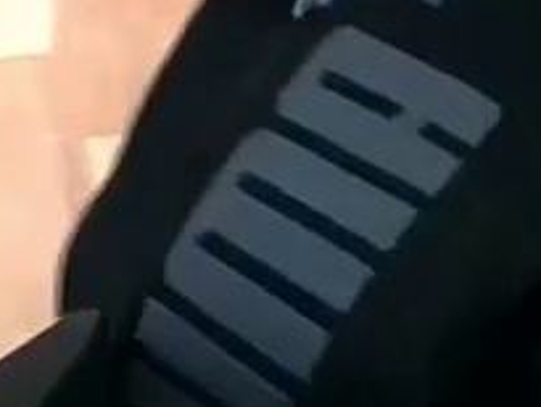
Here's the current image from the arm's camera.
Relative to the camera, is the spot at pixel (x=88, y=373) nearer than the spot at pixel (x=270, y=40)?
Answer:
yes
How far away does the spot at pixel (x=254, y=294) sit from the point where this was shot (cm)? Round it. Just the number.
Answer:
10
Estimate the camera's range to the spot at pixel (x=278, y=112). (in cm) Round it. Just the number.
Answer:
11
